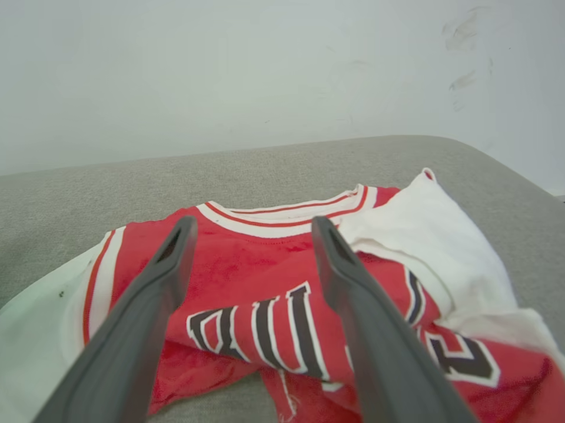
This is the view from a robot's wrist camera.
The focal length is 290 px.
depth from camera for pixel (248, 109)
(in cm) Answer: Looks like 52.1 centimetres.
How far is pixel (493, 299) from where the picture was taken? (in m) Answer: Its depth is about 0.140 metres.
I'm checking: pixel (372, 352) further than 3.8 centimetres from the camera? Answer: Yes.
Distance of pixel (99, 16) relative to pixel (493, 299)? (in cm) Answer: Somewhere around 56.6 centimetres.
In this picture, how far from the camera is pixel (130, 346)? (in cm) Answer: 6.0 centimetres or so.
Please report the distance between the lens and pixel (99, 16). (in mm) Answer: Close to 399 millimetres.
